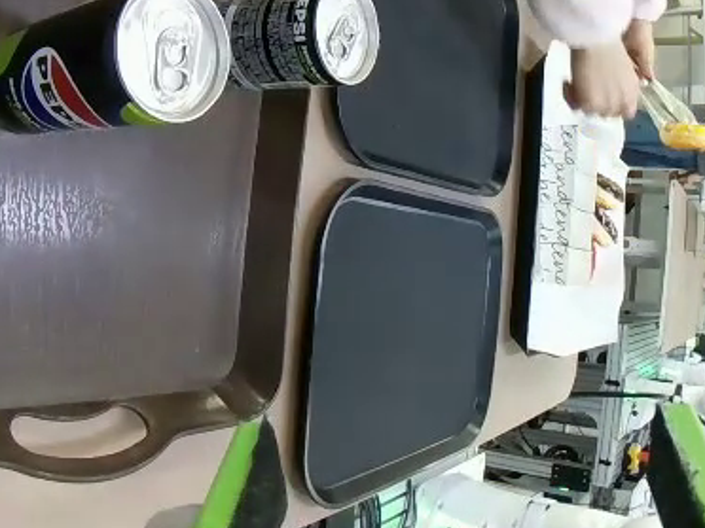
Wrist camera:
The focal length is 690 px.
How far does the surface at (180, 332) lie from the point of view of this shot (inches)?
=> 15.7 in
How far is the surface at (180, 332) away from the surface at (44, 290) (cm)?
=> 9.8 cm
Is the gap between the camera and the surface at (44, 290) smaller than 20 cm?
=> Nope
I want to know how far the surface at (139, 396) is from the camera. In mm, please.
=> 375 mm
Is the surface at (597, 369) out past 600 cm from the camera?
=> Nope
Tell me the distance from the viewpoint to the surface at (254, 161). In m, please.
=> 0.437 m
